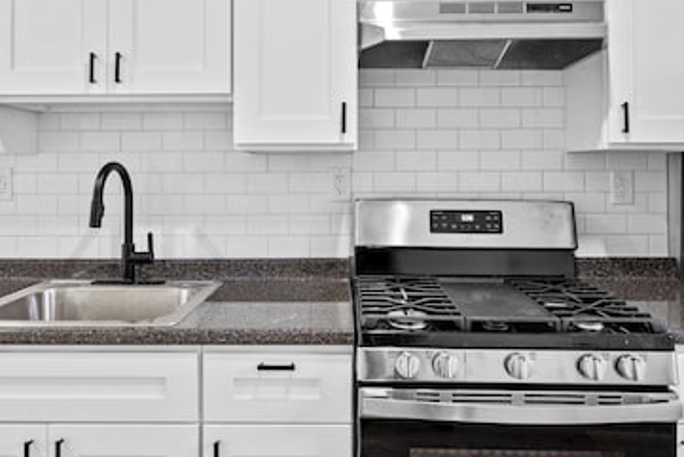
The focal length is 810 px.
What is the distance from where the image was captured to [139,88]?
2.49 m

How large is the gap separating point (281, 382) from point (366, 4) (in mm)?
1164

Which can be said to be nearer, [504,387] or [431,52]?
[504,387]

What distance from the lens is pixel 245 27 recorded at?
247 centimetres

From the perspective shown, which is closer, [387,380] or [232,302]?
[387,380]

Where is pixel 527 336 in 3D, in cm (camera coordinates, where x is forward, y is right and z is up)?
(204, 46, -27)

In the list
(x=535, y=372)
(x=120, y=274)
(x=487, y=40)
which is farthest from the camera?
(x=120, y=274)

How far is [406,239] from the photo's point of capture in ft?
9.20

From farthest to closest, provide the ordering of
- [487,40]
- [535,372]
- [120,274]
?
[120,274] > [487,40] > [535,372]

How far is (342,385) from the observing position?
6.93 feet

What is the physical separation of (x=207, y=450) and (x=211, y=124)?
122cm

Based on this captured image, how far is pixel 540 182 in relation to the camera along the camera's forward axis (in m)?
2.90

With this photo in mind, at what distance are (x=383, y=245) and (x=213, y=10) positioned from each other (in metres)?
0.97

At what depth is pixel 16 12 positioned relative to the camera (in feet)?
8.12

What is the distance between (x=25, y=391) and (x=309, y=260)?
43.6 inches

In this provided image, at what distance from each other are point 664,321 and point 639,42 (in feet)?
2.84

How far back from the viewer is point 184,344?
211 cm

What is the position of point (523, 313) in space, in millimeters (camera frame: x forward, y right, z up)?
(2204, 489, -228)

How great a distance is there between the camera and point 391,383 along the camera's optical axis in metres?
2.05

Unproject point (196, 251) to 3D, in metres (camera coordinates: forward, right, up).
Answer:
(2.92, -0.53, -0.08)

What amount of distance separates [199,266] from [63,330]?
84cm

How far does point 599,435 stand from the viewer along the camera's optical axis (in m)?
2.01

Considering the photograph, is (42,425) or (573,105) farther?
(573,105)
